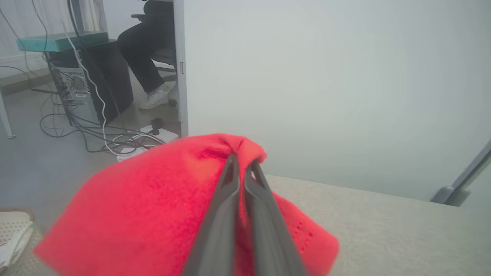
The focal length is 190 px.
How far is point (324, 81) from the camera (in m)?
0.535
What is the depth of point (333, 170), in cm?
68.3
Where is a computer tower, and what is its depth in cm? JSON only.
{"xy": [108, 74], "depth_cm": 117.2}
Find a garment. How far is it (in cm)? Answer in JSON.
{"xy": [149, 36], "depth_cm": 128.9}
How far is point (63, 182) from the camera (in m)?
0.819
